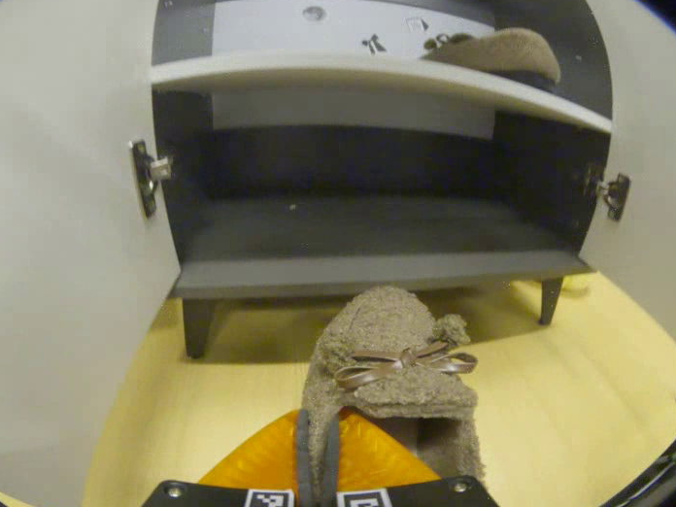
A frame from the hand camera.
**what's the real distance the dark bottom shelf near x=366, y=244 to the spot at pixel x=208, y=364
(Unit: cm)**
21.4 centimetres

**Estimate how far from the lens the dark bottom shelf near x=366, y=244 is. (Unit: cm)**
28.3 centimetres

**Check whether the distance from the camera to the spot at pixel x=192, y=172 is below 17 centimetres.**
no

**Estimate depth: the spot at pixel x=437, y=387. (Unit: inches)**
4.4 inches

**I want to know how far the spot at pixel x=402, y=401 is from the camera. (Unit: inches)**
4.2 inches

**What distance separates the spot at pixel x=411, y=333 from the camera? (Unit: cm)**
14.8 centimetres

